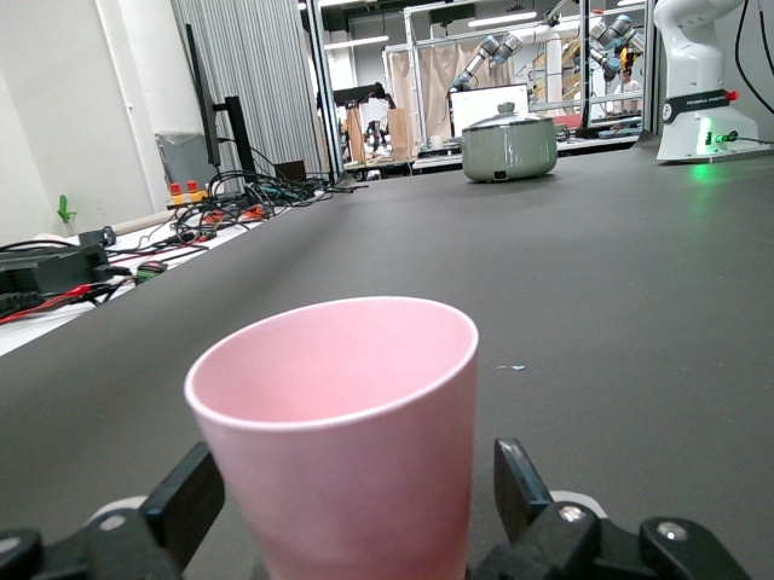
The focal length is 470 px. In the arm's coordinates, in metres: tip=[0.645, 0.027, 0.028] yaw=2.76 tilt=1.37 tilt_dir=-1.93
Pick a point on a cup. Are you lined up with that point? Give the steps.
Cup: at (340, 441)
Where the gripper would land, going straight down: (361, 472)
Gap right in the image ~ 0.008 m, after correcting for the viewing angle (in raw pixels, the point is left of the landing spot)
Gap up in the image ~ -0.063 m, after correcting for the viewing angle (in raw pixels, the point is above the landing spot)
Image right, in the arm's axes = (cos(yaw), sin(yaw)) = (cos(2.76), sin(2.76)) = (-0.928, 0.372)
Image up, in the arm's axes = (-sin(yaw), cos(yaw)) = (-0.372, -0.928)
Move = gap right * image right + gap up * image up = 0.008 * (-0.928, 0.372) + (-0.063) * (-0.372, -0.928) = (0.016, 0.061) m
Target = tip + move = (0.645, 0.027) + (0.016, 0.061) = (0.661, 0.088) m
Distance to move = sqrt(0.016**2 + 0.061**2) = 0.063 m
Lined up (within 0.02 m)? 0.063 >= 0.02, so no
